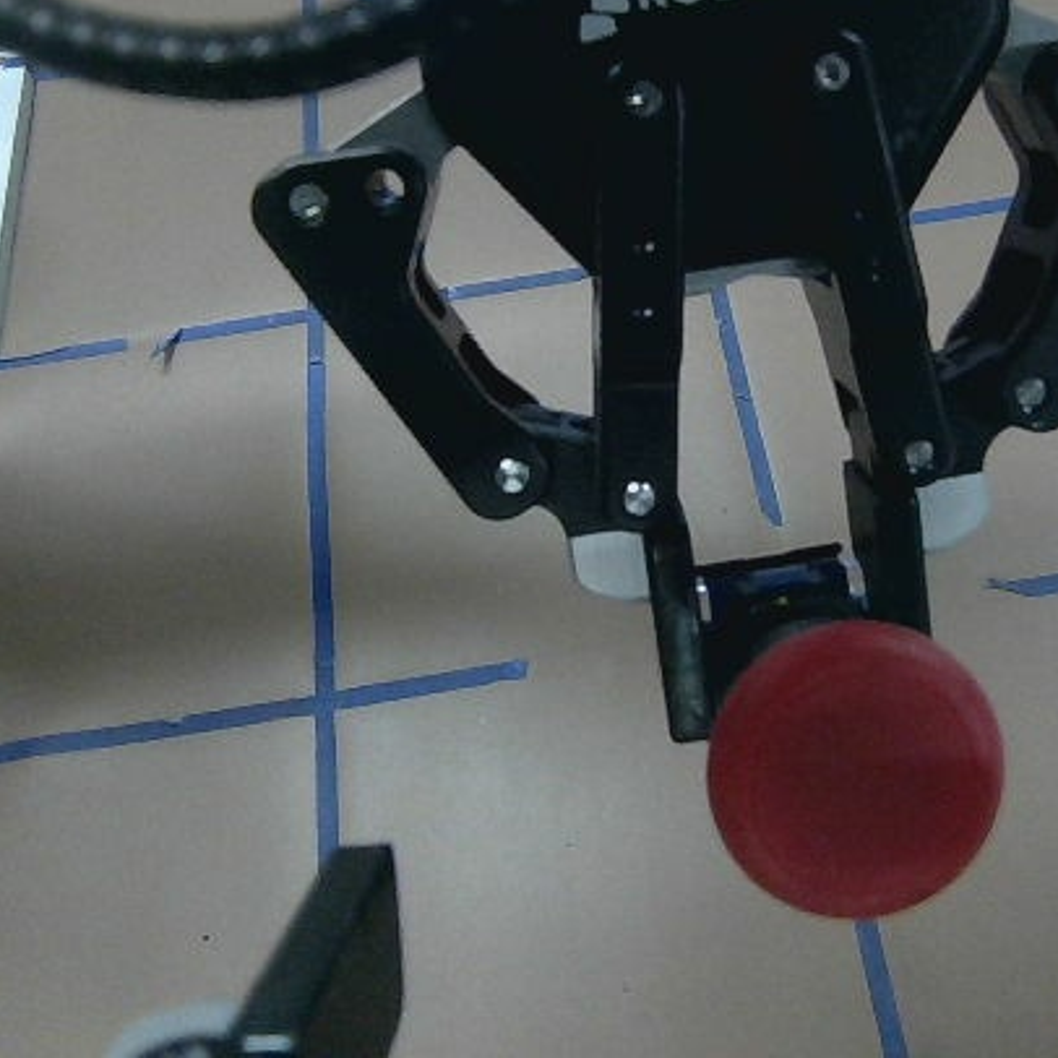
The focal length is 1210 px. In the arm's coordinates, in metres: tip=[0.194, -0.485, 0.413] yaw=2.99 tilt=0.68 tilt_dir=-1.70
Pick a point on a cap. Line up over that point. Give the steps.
Cap: at (853, 767)
Where the gripper would land: (757, 878)
Error right in the picture ≈ 0.013 m
Error up in the picture ≈ 0.012 m
Picture right, in the arm's axes = (cos(yaw), sin(yaw)) = (cos(2.99), sin(2.99)) = (-0.989, 0.151)
Picture up, in the arm's axes = (-sin(yaw), cos(yaw)) = (-0.151, -0.989)
Move = error right × picture right + error up × picture up = 0.013 × (-0.989, 0.151) + 0.012 × (-0.151, -0.989) = (-0.015, -0.010) m
Goal = tip + move = (0.194, -0.485) + (-0.015, -0.010) = (0.179, -0.495) m
Distance to move = √((-0.015)² + (-0.010)²) = 0.018 m
Lined up before moving (within 0.02 m)? 0.018 < 0.02, so yes
